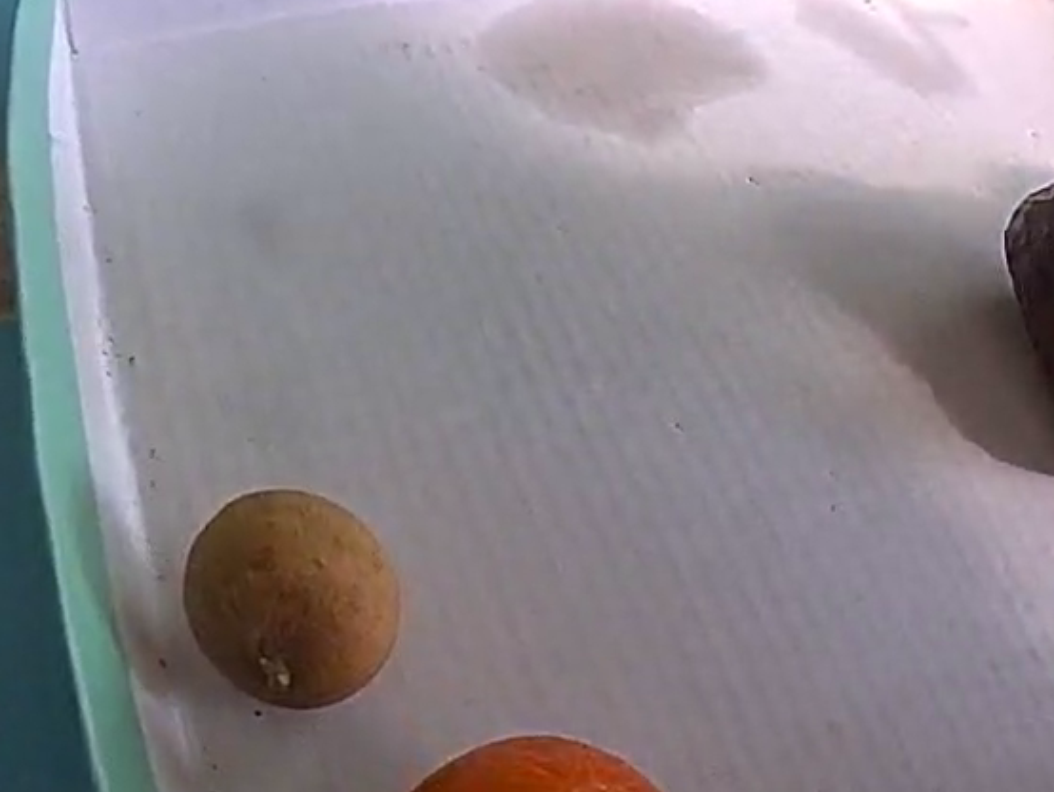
I'd like to know the width of the brown fruit @ [292, 594]. A rough figure will do.
1 inch

how far apart the tray @ [545, 217] and the brown fruit @ [292, 594]
a. 2 inches
b. 1 inch
c. 4 inches
c.

Now determine: the brown fruit @ [292, 594] or the tray, which is farther from the camera?
a. the brown fruit
b. the tray
b.

